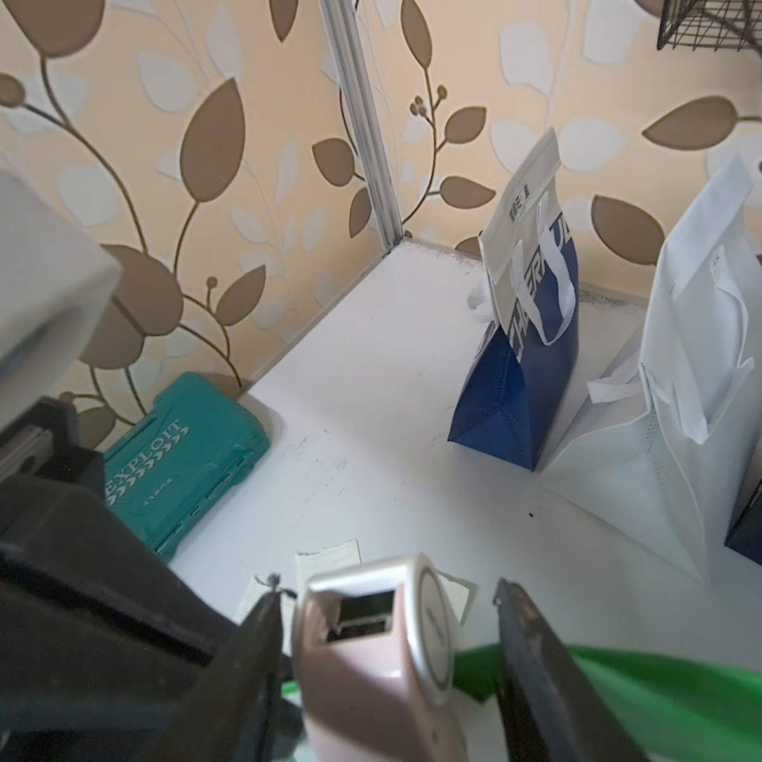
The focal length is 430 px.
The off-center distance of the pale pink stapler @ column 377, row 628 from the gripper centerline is 2 mm left.
